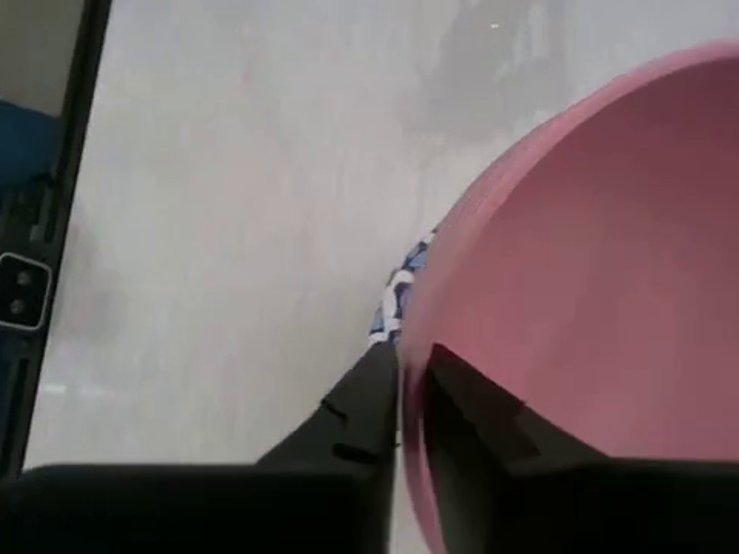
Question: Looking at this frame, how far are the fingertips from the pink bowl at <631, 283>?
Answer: About 0.072 m

